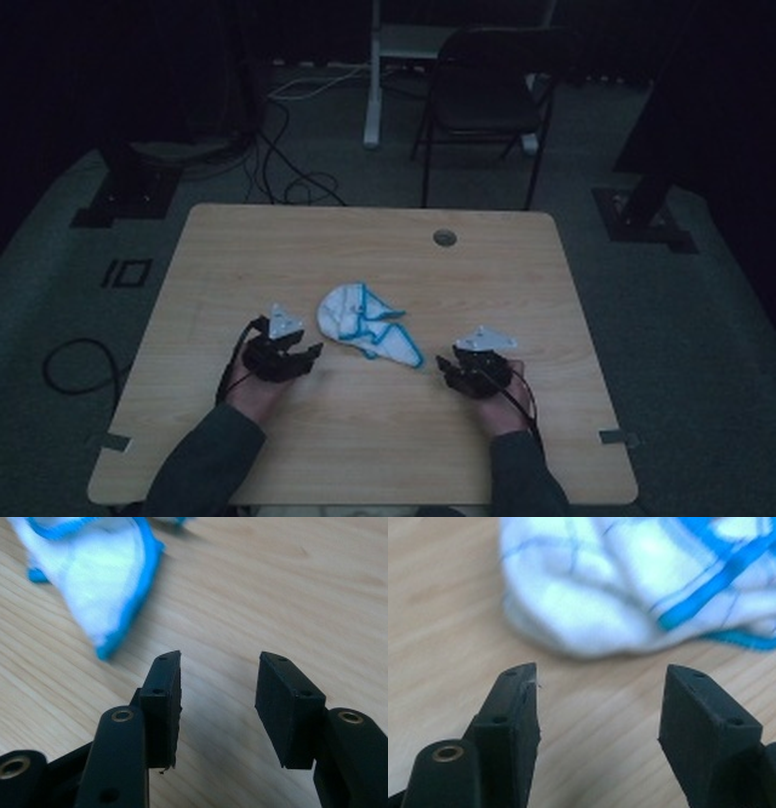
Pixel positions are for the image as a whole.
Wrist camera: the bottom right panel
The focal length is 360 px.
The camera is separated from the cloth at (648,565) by 14.5 cm.
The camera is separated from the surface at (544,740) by 14.2 cm.
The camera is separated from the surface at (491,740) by 7.3 cm.
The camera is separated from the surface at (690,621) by 15.3 cm.
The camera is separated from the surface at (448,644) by 16.5 cm.
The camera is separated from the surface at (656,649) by 16.8 cm.
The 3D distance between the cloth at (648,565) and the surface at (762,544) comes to 5.1 cm.
